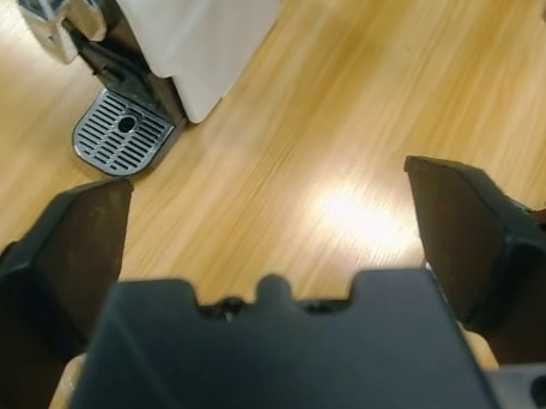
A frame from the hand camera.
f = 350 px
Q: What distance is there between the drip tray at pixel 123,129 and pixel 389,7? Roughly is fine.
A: Approx. 14 in.
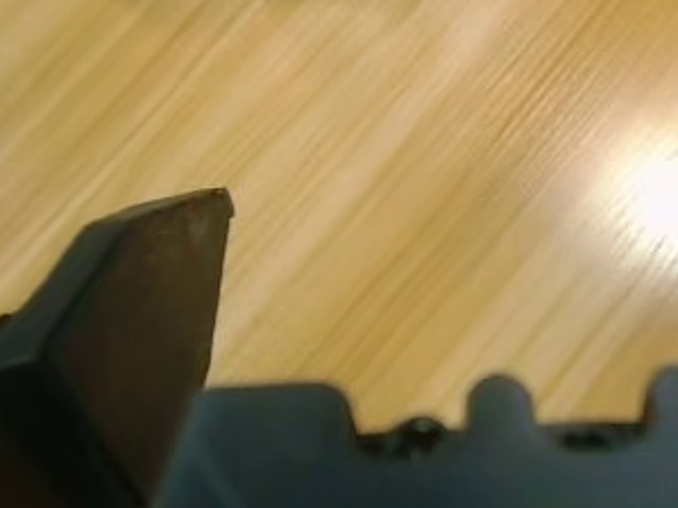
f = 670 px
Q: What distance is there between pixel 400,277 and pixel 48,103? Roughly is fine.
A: Approx. 7 in.
